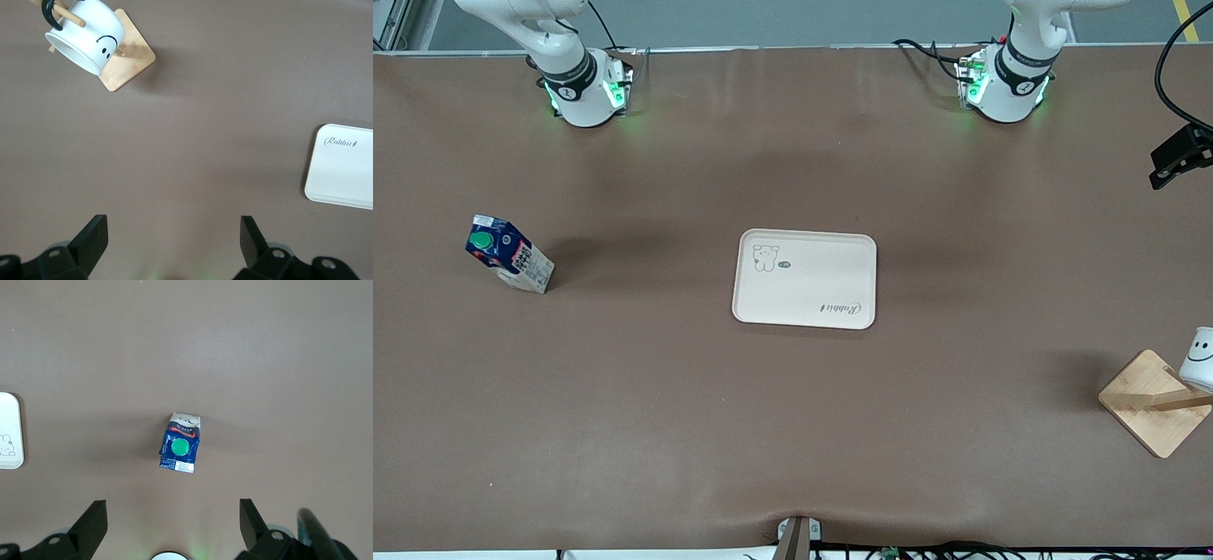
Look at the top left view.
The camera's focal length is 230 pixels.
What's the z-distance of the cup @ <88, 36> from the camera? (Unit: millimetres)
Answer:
331 mm
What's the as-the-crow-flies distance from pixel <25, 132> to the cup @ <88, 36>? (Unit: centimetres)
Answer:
48.3 cm
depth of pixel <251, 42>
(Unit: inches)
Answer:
23.3 in
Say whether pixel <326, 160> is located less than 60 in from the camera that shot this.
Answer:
yes
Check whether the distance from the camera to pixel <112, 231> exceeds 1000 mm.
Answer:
no
